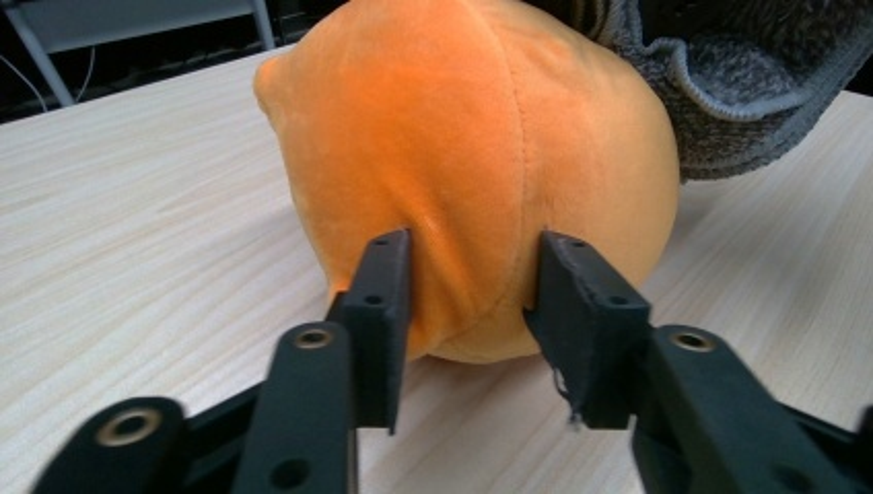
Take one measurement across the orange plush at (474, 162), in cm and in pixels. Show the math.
Real size ≈ 11.0 cm
Edges: (309, 233), (648, 88)
Apparent size = sqrt((648 - 309)^2 + (233 - 88)^2) = 369 px
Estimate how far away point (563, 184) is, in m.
0.099
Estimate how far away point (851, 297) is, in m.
0.182
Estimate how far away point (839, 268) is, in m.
0.194
